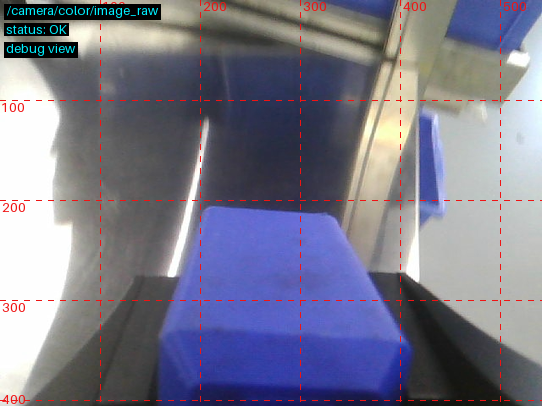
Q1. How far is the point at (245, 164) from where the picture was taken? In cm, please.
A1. 40.2

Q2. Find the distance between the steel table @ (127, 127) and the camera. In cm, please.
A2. 43.3

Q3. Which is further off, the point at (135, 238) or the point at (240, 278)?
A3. point at (135, 238)

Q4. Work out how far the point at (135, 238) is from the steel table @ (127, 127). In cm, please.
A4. 14.6

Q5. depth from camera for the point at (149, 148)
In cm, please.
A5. 41.3

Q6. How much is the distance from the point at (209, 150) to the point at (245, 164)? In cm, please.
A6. 4.0

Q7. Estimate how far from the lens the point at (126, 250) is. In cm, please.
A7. 33.2

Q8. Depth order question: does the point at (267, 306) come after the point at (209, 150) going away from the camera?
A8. no

